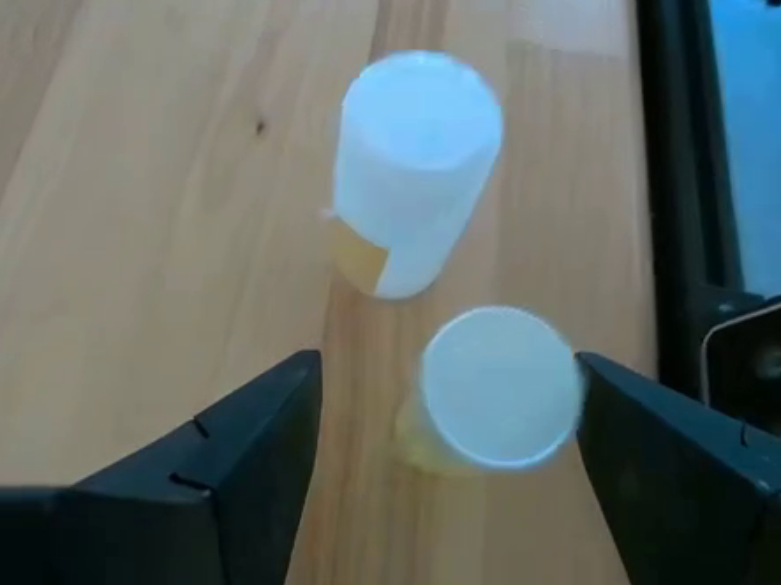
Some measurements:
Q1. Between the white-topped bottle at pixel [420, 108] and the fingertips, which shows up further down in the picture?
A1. In the picture, the fingertips appear further down.

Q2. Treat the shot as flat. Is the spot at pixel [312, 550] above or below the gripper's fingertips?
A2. The spot at pixel [312, 550] appears below the gripper's fingertips in the shot.

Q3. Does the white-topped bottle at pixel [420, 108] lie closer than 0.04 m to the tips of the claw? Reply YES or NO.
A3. NO

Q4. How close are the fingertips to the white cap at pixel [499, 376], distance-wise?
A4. Around 0.8 in to the white cap at pixel [499, 376].

